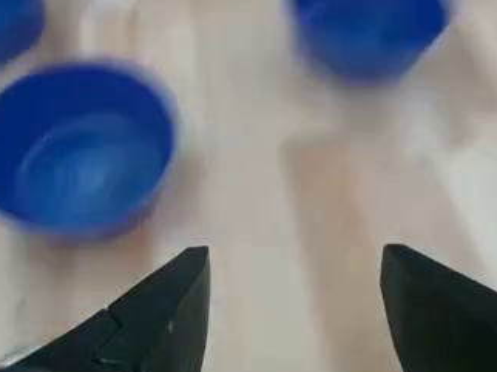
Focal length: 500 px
1. How far past the fingertips, in the pointing direction, is the mini bowl at (71, 145)? A rough figure will do.
23 centimetres
2. What's the sideways correction so the jaws line up with the mini bowl at (71, 145)? A rough figure will do.
13 centimetres left
